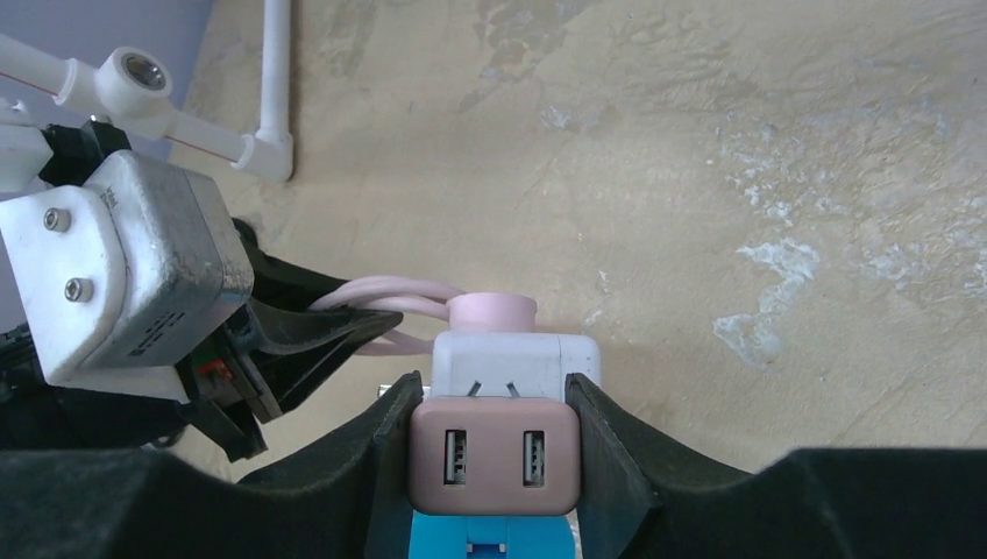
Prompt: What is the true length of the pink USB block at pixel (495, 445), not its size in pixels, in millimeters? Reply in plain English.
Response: That's around 38 millimeters.

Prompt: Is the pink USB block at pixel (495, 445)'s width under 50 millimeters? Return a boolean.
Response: true

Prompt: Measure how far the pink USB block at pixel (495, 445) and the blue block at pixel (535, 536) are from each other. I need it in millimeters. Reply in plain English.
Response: roughly 83 millimeters

